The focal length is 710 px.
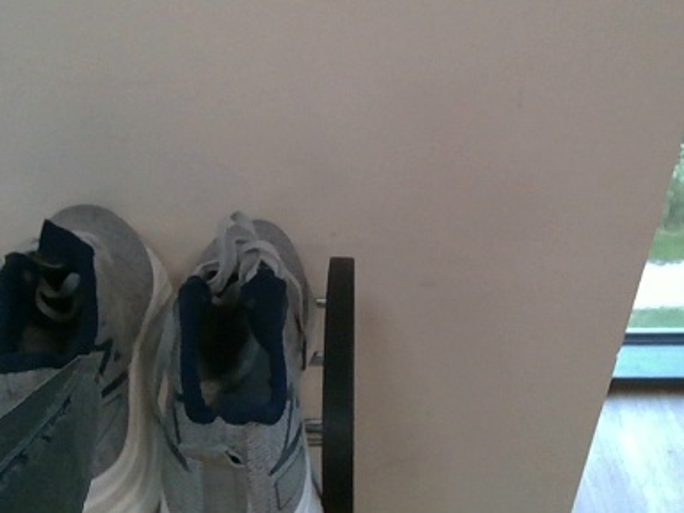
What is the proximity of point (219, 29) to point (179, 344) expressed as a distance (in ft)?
0.73

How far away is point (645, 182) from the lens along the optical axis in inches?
21.82

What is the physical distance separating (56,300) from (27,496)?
360 mm

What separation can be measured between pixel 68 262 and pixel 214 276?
8.7 centimetres

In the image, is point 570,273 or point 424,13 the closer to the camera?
point 424,13

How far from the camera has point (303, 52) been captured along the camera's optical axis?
49.7 centimetres

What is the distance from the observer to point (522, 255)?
23.08 inches

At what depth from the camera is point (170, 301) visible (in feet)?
1.62

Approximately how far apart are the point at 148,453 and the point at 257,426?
0.335ft

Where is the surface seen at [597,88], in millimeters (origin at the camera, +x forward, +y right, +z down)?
(512, 187, -123)

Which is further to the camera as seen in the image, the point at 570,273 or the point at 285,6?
the point at 570,273

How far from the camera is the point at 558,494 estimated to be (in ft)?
2.56

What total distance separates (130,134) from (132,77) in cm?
4.4

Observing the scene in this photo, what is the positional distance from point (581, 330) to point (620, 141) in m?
0.18

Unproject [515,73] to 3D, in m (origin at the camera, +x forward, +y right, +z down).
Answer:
(0.506, 0.125, -0.132)

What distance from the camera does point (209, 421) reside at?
379mm

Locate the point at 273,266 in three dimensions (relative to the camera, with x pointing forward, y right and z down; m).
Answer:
(0.465, -0.045, 0.006)

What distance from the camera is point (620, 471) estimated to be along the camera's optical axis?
1.06 m

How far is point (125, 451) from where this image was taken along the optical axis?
42.6 cm

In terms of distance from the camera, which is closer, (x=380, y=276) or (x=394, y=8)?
(x=394, y=8)

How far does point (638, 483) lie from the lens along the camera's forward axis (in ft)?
3.41
